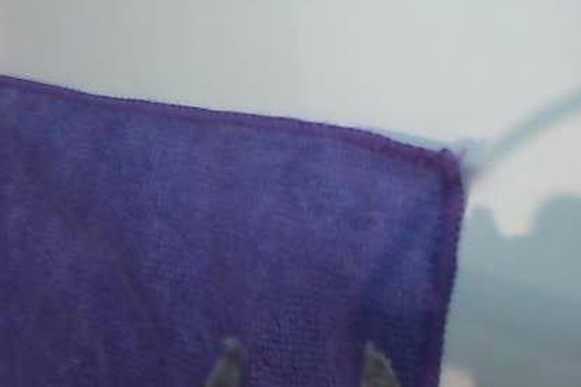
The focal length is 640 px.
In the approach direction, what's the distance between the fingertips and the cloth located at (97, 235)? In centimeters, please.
The cloth located at (97, 235): 8.6 centimeters.
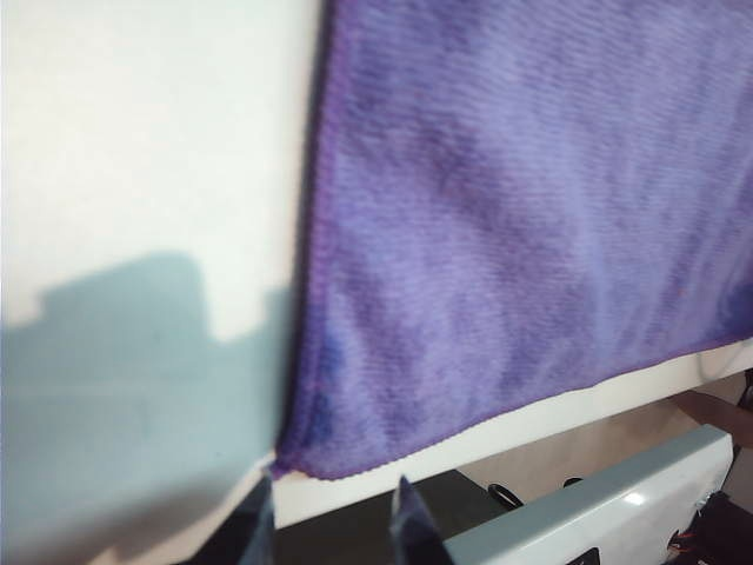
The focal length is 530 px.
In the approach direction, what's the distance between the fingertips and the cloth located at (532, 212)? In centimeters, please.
The cloth located at (532, 212): 7.8 centimeters.
